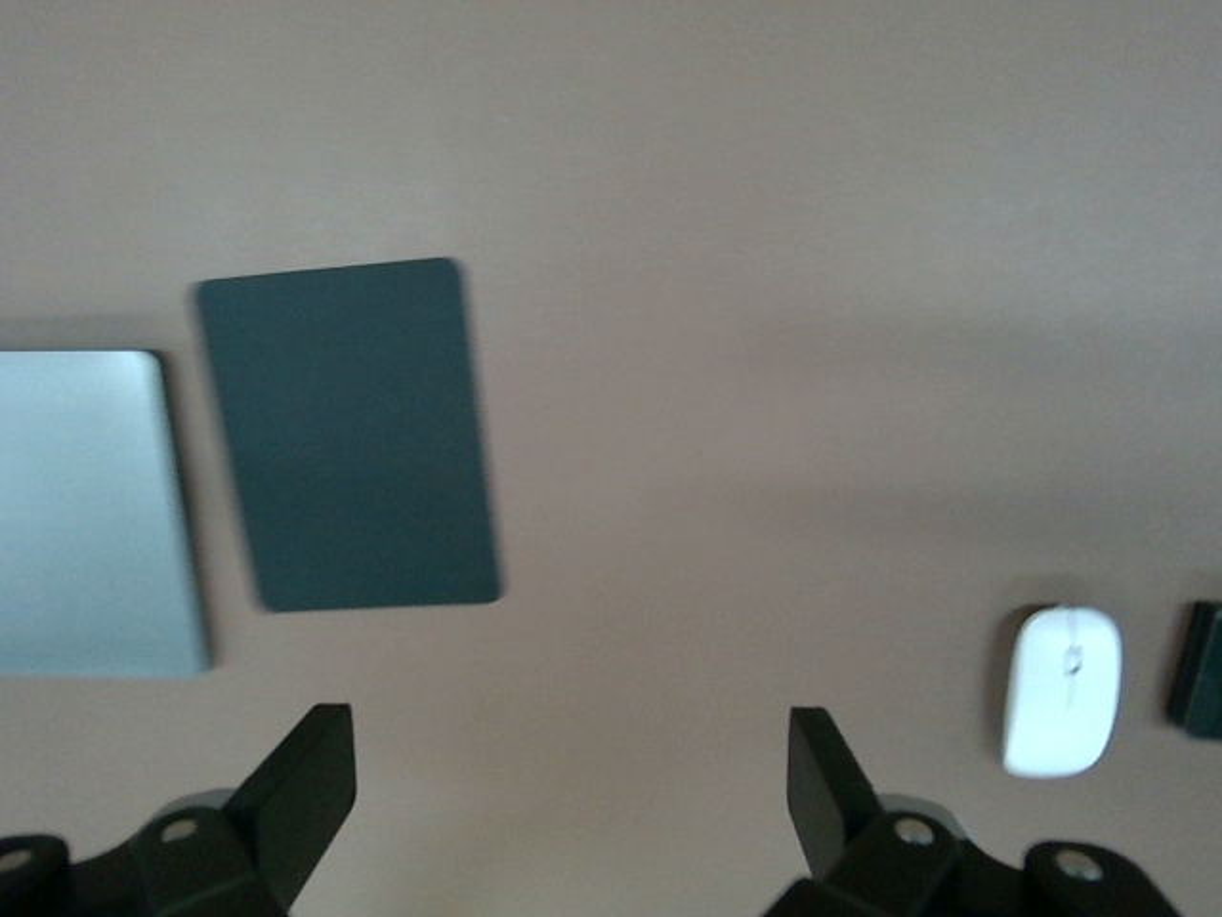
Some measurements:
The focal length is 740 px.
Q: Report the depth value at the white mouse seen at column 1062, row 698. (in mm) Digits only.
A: 429
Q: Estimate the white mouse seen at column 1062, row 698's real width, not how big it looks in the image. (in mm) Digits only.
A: 62
